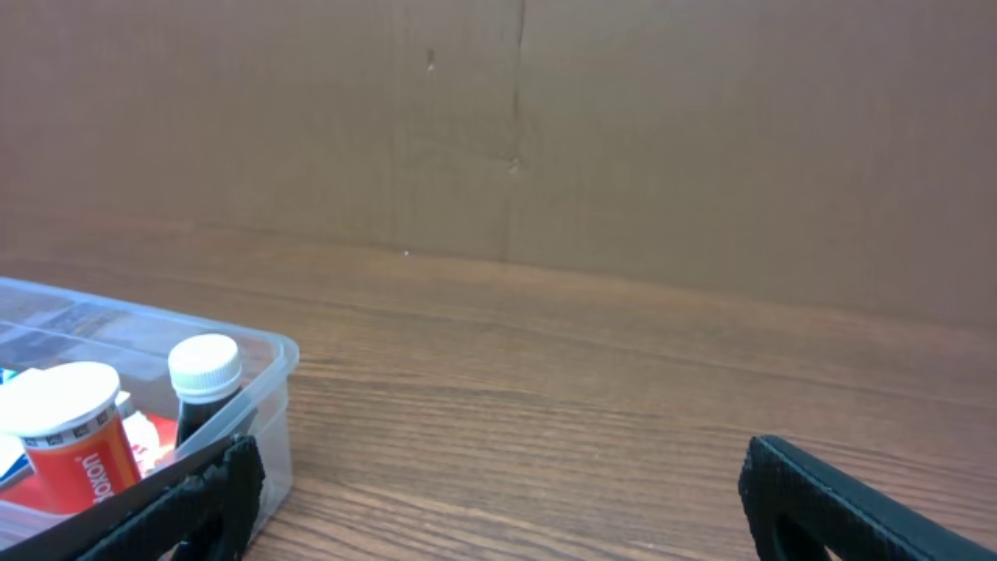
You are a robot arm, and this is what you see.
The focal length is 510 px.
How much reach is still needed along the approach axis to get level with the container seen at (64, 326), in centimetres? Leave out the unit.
21.0
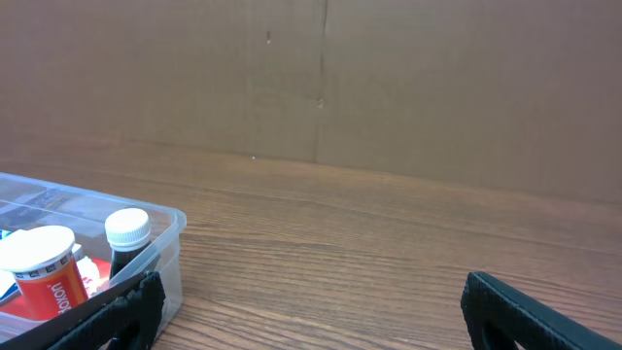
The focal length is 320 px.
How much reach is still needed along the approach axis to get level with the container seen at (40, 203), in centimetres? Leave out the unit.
21.0
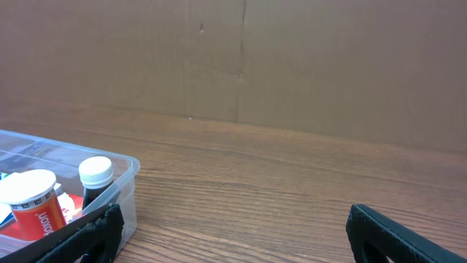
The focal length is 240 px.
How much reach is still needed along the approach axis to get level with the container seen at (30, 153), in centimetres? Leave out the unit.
21.0
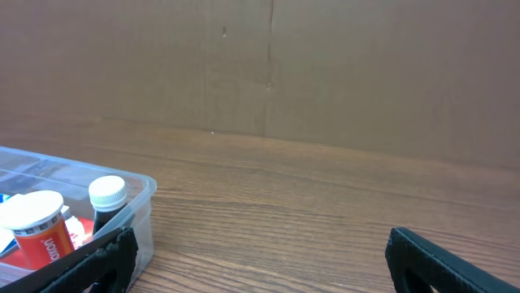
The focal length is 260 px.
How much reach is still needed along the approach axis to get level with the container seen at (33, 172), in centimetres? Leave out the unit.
21.1
